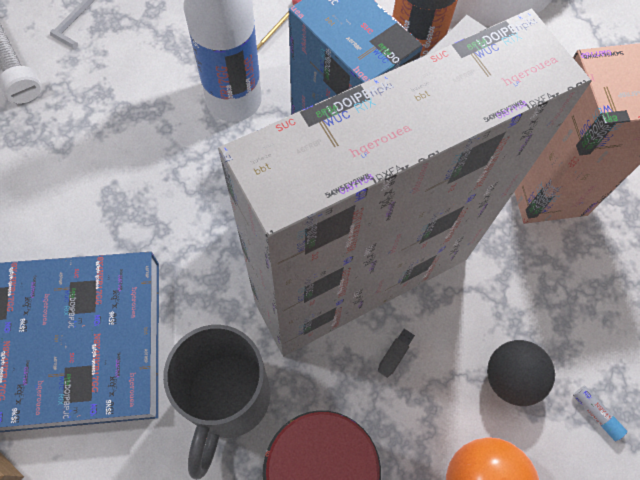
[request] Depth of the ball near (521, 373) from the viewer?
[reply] 51.8 cm
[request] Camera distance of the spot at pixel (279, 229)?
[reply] 30.8 cm
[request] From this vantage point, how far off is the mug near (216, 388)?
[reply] 55.6 cm
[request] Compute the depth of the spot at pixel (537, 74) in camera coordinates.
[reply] 34.8 cm
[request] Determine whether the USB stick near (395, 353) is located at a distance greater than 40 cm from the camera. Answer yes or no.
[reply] yes
